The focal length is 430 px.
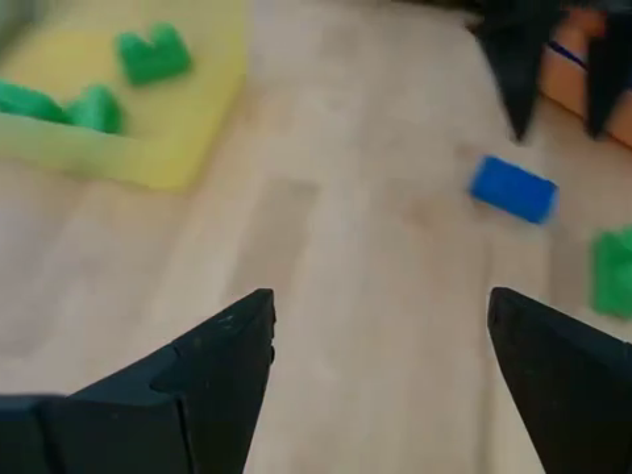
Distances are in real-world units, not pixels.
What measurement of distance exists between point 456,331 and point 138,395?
0.27m

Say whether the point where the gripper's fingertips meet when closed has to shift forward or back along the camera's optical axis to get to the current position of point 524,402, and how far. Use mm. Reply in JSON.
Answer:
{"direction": "back", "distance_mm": 22}

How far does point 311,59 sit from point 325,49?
0.89 inches

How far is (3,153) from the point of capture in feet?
1.21

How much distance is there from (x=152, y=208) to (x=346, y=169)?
16.2cm

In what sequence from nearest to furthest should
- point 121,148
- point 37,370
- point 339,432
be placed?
point 339,432 < point 37,370 < point 121,148

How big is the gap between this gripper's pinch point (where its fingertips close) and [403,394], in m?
0.19

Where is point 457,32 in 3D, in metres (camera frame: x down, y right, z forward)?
(-0.225, 0.156, 0.460)

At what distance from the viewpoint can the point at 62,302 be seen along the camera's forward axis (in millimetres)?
309

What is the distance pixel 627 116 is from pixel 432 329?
0.849 ft

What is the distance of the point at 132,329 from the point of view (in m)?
0.30

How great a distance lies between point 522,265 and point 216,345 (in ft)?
0.98

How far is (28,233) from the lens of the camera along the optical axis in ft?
1.11

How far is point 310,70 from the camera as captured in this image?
429 mm

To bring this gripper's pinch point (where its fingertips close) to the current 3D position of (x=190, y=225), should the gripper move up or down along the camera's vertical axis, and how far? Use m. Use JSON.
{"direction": "up", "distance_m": 0.029}

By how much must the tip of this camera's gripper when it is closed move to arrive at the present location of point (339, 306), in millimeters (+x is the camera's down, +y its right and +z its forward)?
(29, 0, 196)

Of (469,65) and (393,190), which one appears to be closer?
(393,190)

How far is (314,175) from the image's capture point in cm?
36.3

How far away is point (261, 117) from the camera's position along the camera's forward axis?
39.7cm

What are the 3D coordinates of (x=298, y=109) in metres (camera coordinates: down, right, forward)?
(-0.119, -0.016, 0.402)

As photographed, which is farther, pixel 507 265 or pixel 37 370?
pixel 507 265

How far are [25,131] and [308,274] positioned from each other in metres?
0.23

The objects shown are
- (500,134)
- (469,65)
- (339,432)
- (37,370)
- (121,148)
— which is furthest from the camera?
(469,65)

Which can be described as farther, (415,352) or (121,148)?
(121,148)

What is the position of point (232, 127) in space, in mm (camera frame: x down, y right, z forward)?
(-99, -75, 392)

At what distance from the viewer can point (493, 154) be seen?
37.4 cm

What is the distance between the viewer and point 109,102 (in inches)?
14.84
